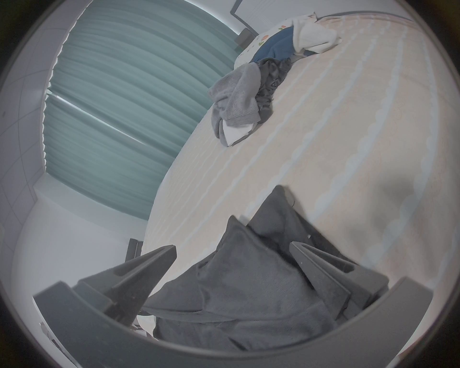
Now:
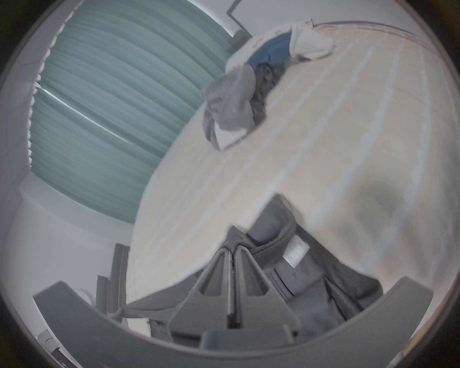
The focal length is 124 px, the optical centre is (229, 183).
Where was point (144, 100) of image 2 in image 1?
[157, 102]
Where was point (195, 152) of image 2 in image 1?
[206, 150]
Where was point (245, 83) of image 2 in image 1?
[250, 80]
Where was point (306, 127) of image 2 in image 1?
[310, 119]
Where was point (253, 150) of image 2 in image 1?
[259, 145]
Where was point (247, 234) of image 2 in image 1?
[248, 226]
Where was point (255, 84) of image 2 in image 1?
[261, 80]
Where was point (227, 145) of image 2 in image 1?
[234, 141]
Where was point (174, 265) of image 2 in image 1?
[182, 258]
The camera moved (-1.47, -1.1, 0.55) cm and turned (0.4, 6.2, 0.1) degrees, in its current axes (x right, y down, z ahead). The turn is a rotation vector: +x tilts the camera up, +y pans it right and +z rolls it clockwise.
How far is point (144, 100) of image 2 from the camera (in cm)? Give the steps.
Same point in image 1: (157, 102)
Lens distortion: too large to triangulate
Depth ≈ 105.7 cm
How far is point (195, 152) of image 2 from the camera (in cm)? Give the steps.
Same point in image 1: (206, 150)
Lens distortion: small
Without the rotation = (206, 150) rotated by (-0.4, -6.2, -0.1) degrees = (192, 150)
Disparity in x = 192 - 195 = -3 px, too small to triangulate
Depth ≈ 52.6 cm
